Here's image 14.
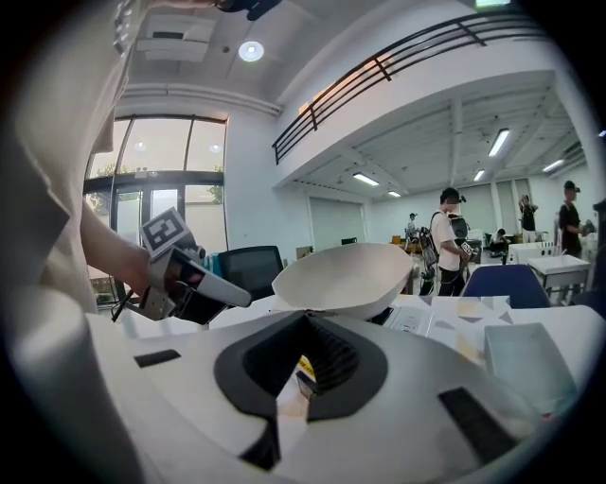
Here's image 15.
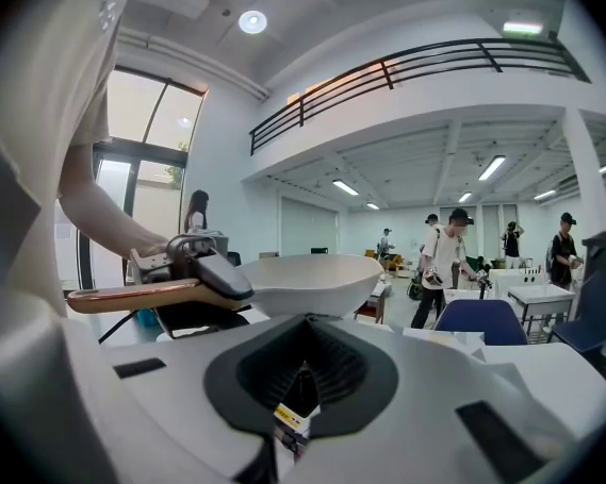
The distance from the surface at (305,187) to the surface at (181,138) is 3.40 meters.
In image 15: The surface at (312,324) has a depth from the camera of 0.10 meters.
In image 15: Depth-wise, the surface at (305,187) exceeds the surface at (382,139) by 2.50 meters.
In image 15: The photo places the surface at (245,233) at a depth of 3.51 meters.
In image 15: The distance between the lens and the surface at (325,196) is 5.45 meters.
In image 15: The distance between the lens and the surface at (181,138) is 2.48 meters.
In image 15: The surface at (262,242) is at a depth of 3.84 meters.
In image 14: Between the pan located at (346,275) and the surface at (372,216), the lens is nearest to the pan located at (346,275).
